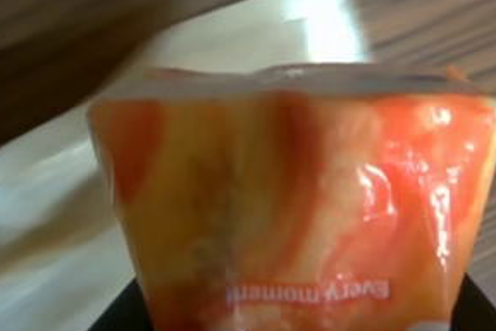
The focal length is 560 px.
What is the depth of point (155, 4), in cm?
16.0
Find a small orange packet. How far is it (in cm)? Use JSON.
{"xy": [302, 173], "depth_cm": 6.3}
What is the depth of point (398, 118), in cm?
6.4
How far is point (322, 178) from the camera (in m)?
0.063
